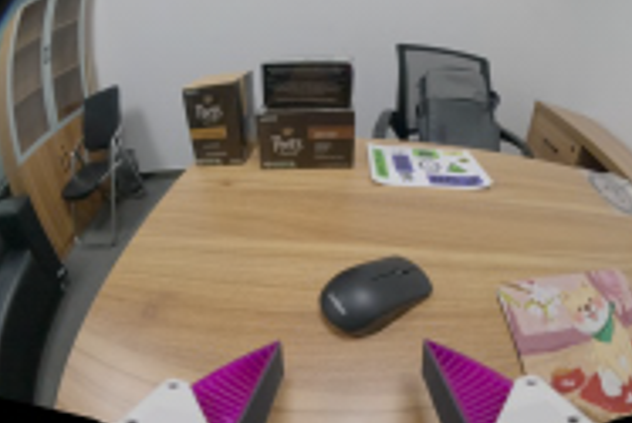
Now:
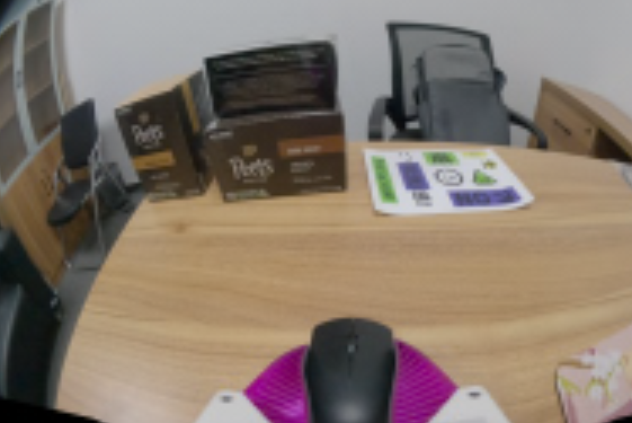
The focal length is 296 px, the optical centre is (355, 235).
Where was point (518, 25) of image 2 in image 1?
[519, 50]
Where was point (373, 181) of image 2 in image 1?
[372, 163]
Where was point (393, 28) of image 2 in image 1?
[402, 49]
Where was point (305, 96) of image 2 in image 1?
[330, 98]
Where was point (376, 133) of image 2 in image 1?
[380, 137]
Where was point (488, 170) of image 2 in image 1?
[461, 164]
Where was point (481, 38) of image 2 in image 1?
[481, 62]
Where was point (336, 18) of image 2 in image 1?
[352, 36]
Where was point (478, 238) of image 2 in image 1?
[444, 203]
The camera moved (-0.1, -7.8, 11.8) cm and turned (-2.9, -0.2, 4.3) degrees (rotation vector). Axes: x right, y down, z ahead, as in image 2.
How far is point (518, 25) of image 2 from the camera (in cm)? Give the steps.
Same point in image 1: (519, 50)
Lens distortion: too large to triangulate
Estimated depth ~ 105.3 cm
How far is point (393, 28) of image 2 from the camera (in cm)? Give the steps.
Same point in image 1: (402, 49)
Lens distortion: too large to triangulate
Estimated depth ~ 88.2 cm
